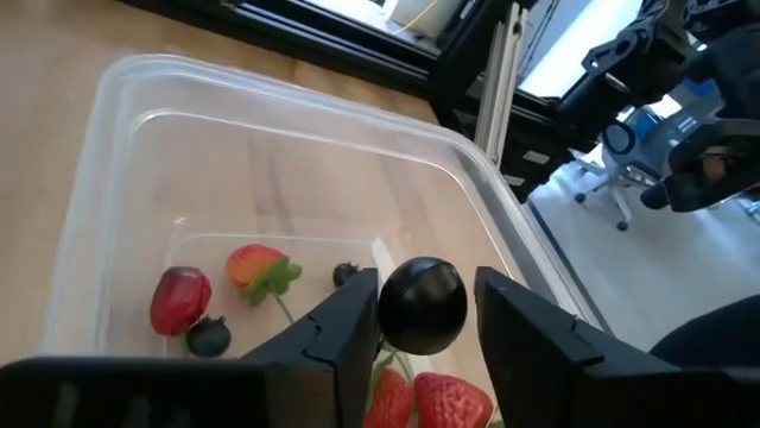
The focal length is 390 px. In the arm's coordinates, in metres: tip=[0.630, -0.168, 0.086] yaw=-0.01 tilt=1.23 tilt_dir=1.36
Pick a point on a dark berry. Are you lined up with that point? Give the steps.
Dark berry: at (423, 306)
Spot straight below the gripper: (315, 390)
Gap right in the picture ≈ -0.002 m
Gap up in the picture ≈ -0.010 m, after correcting for the viewing angle (in raw pixels, the point is above the landing spot)
Picture right, in the arm's axes = (cos(yaw), sin(yaw)) = (cos(-0.01), sin(-0.01)) = (1.000, -0.010)
Picture up, in the arm's axes = (-sin(yaw), cos(yaw)) = (0.010, 1.000)
Move = gap right × picture right + gap up × picture up = -0.002 × (1.000, -0.010) + (-0.010) × (0.010, 1.000) = (-0.002, -0.010) m
Target = tip + move = (0.630, -0.168) + (-0.002, -0.010) = (0.628, -0.178) m
Length of the move = √((-0.002)² + (-0.010)²) = 0.010 m
Lined up (within 0.02 m)? 0.010 < 0.02, so yes
